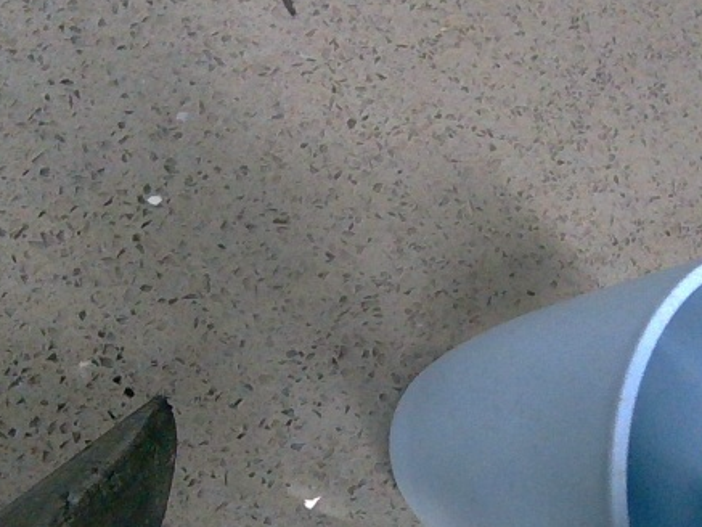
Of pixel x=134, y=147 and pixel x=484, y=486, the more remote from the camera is pixel x=134, y=147.
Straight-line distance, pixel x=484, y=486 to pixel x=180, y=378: 8.4 cm.
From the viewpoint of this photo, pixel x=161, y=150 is 17.4 cm away.
